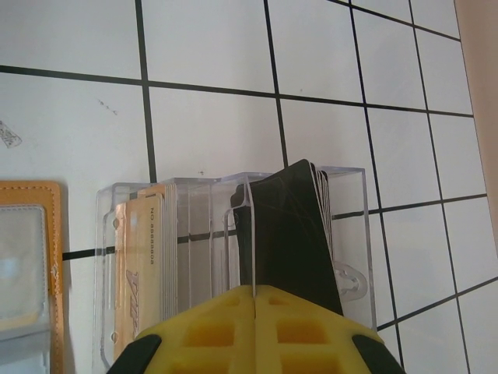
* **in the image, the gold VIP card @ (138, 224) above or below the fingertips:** above
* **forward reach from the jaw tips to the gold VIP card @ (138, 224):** 5.5 centimeters
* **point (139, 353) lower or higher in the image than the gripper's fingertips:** lower
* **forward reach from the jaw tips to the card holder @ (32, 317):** 3.3 centimeters
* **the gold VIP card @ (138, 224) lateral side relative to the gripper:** left
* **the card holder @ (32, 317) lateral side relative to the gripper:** left
